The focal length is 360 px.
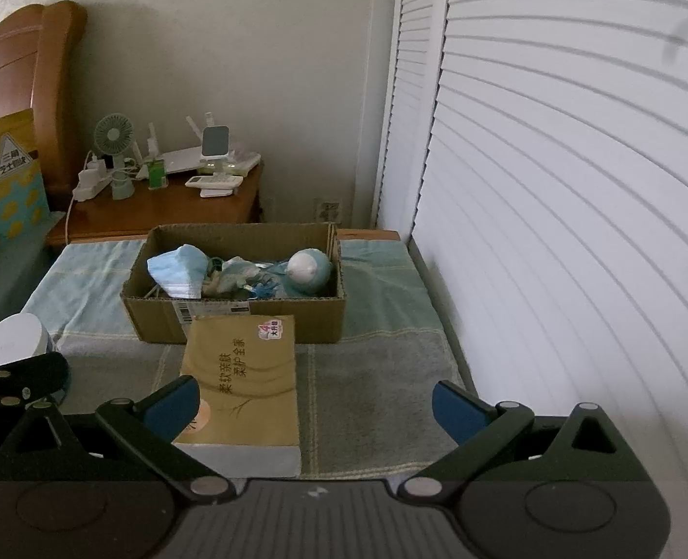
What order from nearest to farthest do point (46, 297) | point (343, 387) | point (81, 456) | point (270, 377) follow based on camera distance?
point (81, 456) → point (270, 377) → point (343, 387) → point (46, 297)

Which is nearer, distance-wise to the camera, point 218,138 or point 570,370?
point 570,370

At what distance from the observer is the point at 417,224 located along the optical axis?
56.9 cm

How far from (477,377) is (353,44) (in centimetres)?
86.1

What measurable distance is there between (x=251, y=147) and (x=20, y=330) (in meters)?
0.83

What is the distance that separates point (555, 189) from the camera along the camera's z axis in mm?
233

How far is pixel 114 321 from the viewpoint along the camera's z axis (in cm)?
36.8

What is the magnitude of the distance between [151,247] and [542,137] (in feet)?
1.38

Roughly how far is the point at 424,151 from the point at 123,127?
2.187ft

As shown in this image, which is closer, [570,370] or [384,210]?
[570,370]

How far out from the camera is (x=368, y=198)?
1.07 meters

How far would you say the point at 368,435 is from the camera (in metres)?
0.29

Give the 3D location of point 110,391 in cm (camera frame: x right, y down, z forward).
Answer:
(-23.3, 10.9, 29.5)

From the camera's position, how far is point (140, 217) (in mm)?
676

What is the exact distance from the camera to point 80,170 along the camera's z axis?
0.77 m

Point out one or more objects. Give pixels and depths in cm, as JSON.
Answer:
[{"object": "cardboard box", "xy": [238, 306], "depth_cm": 32.6}, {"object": "round blue-and-white plush", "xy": [308, 270], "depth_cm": 36.6}, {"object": "blue face mask", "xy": [179, 275], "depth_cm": 31.3}]

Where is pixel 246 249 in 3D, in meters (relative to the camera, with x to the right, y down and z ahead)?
(-0.120, -0.038, 0.436)

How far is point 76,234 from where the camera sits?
0.62 meters
